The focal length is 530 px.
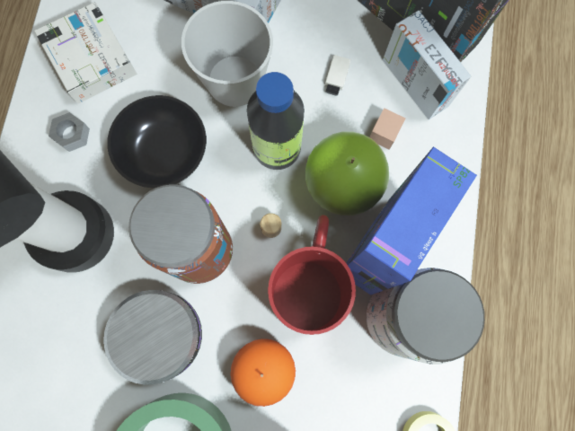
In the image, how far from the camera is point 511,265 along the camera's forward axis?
1.305 m

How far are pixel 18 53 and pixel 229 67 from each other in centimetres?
108.2

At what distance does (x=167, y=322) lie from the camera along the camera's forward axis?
490 mm

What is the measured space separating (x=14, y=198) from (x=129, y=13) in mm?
324

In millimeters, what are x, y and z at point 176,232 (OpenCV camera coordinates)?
(-83, 13, 402)

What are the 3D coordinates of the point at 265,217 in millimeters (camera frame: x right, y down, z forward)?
(-21, 2, 520)

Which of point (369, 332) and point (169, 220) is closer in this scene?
point (169, 220)

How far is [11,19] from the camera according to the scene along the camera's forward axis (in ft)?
4.692

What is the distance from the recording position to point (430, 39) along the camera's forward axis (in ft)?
1.666

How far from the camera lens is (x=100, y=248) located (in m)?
0.510

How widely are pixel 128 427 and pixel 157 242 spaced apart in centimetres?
17.6

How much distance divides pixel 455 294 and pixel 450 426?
16.1 cm

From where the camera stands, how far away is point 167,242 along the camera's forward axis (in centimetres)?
40.0

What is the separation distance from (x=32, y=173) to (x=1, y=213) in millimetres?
222

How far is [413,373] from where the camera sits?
20.27 inches

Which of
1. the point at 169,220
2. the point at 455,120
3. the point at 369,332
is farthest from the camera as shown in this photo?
the point at 455,120

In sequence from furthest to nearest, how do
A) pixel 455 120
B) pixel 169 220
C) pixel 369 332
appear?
pixel 455 120 > pixel 369 332 > pixel 169 220

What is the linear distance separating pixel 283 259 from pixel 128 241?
0.605ft

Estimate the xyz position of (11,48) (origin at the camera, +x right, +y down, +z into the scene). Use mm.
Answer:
(-718, -436, 1413)

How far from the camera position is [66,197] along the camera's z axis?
513 mm

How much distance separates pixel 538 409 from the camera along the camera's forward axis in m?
1.235

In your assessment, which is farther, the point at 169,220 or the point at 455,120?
the point at 455,120
